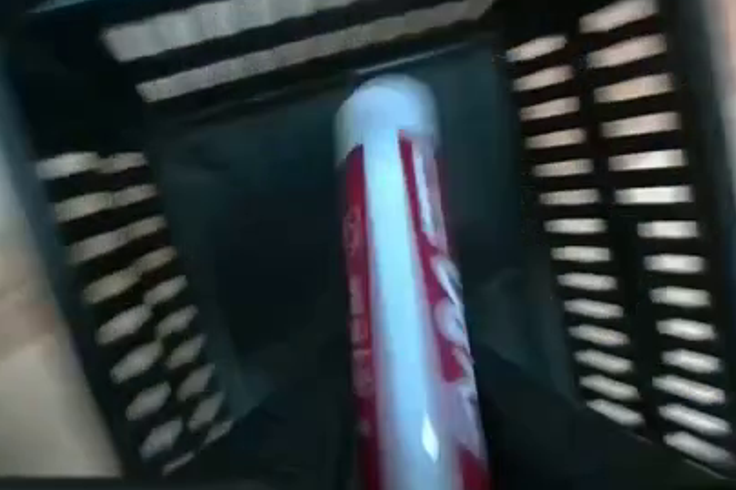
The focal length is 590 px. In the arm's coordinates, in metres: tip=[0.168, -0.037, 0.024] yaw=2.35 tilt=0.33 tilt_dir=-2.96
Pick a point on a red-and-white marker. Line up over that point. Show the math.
Red-and-white marker: at (445, 465)
Where the gripper would land: (360, 322)
Gap right in the image ≈ -0.008 m (as if seen from straight overhead; perspective puts the point's pixel right of the landing spot)
Gap up in the image ≈ -0.001 m
Image right, in the arm's axes = (cos(yaw), sin(yaw)) = (cos(2.35), sin(2.35)) = (-0.703, 0.711)
Image up, in the arm's axes = (-sin(yaw), cos(yaw)) = (-0.711, -0.703)
Move = gap right * image right + gap up * image up = -0.008 * (-0.703, 0.711) + (-0.001) * (-0.711, -0.703) = (0.006, -0.005) m
New position = tip + move = (0.168, -0.037) + (0.006, -0.005) = (0.174, -0.042) m
Length of the move = sqrt(0.006^2 + (-0.005)^2) = 0.008 m
Lined up already (within 0.02 m)? 0.008 < 0.02, so yes
